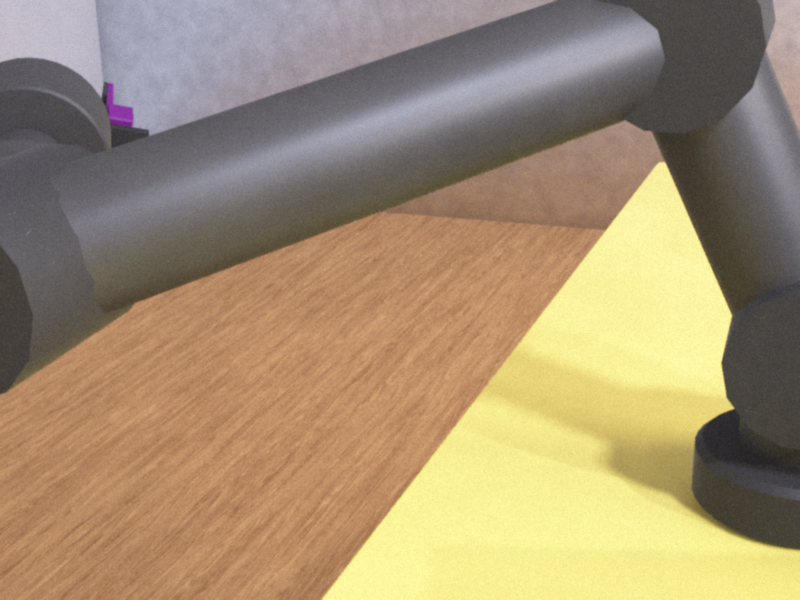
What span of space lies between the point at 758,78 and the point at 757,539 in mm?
239

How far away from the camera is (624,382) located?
84.4 cm

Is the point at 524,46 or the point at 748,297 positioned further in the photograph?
the point at 748,297

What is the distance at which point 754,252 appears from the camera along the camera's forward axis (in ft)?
2.023

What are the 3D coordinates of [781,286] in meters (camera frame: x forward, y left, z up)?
(0.618, -0.192, 0.007)

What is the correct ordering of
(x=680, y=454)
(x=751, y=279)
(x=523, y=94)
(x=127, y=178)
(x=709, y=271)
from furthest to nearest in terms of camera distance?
(x=709, y=271)
(x=680, y=454)
(x=751, y=279)
(x=523, y=94)
(x=127, y=178)

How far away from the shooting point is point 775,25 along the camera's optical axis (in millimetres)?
3676

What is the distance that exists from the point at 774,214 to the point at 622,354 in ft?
0.964

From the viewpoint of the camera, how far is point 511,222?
416.2cm

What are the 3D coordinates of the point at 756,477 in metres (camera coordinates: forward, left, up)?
(0.642, -0.186, -0.093)

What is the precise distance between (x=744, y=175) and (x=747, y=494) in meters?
0.167

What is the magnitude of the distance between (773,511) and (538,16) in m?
0.280

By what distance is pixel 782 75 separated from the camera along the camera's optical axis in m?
3.717

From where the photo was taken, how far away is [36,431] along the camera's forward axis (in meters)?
2.718

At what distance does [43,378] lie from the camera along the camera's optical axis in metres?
2.992

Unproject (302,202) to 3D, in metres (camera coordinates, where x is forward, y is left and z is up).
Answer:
(0.534, 0.042, 0.042)

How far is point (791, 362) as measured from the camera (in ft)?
2.017

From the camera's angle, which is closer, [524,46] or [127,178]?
[127,178]

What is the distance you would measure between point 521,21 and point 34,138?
24.7cm

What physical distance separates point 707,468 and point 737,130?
185 millimetres

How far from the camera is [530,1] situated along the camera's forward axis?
12.773 feet

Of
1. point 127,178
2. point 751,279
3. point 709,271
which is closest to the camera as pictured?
point 127,178
